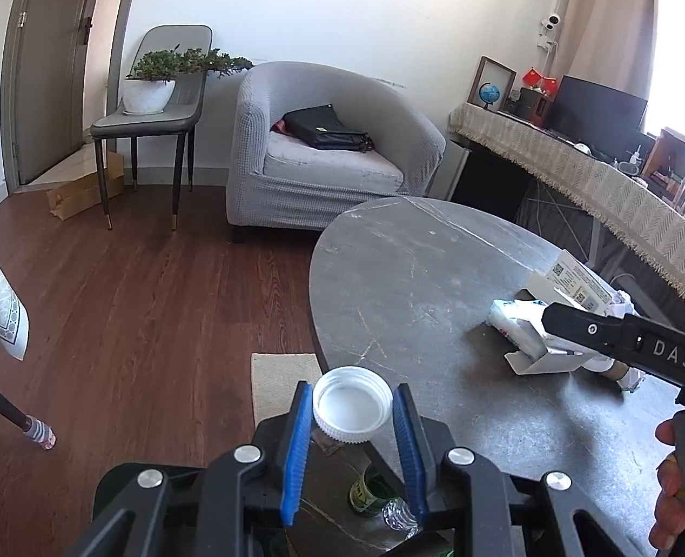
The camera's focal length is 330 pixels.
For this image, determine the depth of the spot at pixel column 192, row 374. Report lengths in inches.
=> 27.8 inches.
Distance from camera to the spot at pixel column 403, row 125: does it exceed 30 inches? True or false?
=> True.
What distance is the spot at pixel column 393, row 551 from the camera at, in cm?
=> 23.5 centimeters.
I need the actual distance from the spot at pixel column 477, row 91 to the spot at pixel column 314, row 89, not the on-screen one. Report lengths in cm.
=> 86.8 centimeters.
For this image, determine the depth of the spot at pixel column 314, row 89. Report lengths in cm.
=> 128.9 centimeters.
